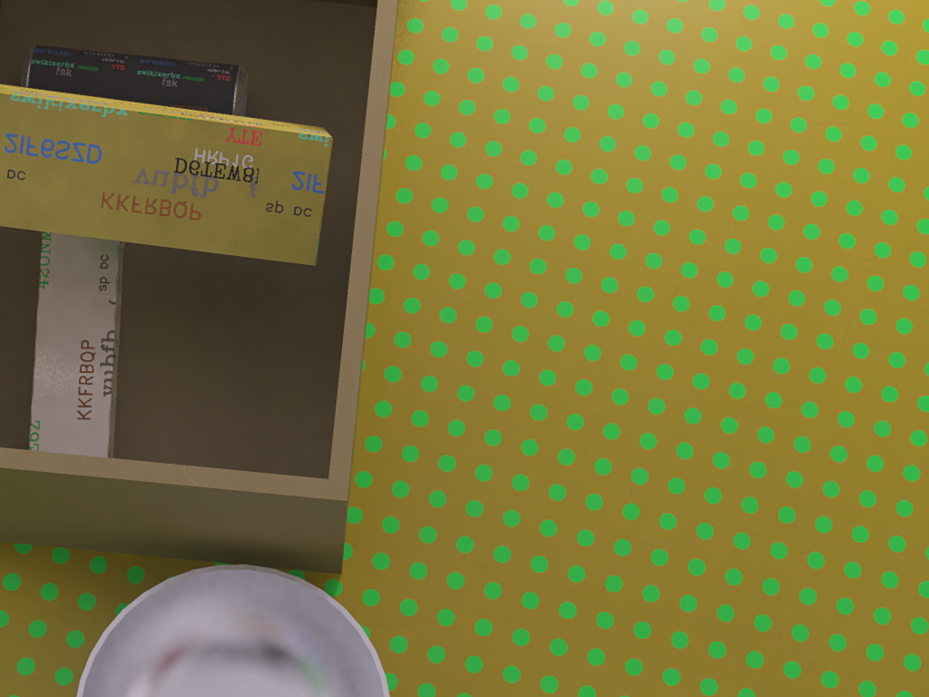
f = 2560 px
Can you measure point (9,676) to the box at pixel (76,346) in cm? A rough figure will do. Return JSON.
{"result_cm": 20}
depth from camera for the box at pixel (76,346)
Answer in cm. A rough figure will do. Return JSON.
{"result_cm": 151}
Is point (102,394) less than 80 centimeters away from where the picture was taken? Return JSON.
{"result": false}
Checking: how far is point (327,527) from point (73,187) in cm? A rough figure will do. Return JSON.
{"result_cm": 23}
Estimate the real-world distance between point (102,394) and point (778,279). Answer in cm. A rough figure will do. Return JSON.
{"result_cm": 42}
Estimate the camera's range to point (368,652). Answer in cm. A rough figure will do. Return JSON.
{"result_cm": 145}
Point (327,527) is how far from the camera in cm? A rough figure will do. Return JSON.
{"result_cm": 142}
